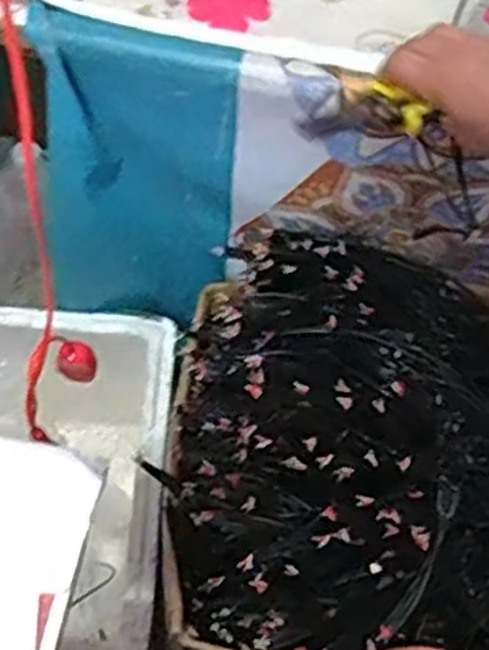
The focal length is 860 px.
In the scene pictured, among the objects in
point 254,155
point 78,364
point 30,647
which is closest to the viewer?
point 30,647

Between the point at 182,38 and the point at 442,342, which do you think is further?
the point at 442,342

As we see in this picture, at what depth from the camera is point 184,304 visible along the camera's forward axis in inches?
34.80

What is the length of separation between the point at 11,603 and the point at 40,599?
15 millimetres

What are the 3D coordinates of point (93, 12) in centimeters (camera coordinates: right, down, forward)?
(-11.7, -24.1, 65.5)

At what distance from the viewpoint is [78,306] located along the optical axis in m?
0.867

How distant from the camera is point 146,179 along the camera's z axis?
76.8 cm

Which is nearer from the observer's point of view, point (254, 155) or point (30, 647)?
point (30, 647)

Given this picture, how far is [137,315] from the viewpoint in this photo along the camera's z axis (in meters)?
0.883

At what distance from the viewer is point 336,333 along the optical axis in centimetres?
71.2

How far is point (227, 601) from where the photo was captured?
0.682m

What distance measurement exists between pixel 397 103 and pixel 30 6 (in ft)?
0.941

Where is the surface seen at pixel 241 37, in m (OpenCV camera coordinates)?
(-0.003, -0.221, 0.656)

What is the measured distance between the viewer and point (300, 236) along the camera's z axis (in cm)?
77.0

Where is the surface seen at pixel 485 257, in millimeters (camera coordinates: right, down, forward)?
(224, -64, 814)

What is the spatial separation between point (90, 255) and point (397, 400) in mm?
341

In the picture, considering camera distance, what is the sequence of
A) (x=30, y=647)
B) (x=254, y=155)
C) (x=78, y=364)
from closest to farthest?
1. (x=30, y=647)
2. (x=78, y=364)
3. (x=254, y=155)

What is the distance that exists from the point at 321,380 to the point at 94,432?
1.317 ft

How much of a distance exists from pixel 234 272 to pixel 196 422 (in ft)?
0.596

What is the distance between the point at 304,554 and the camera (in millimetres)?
662

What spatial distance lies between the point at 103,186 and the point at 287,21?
0.218 metres

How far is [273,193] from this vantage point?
76.2cm

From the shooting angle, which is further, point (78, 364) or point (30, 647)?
point (78, 364)
